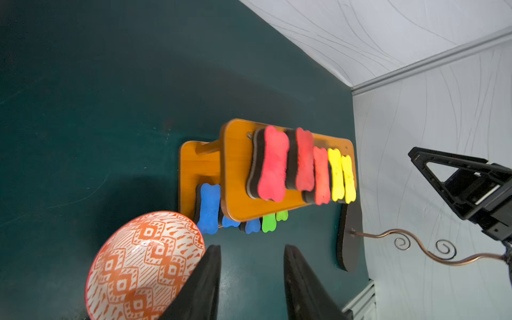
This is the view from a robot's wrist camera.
### Is the pointing axis of your fingers within 0.048 m of the yellow eraser at (333, 152)? True or false?
false

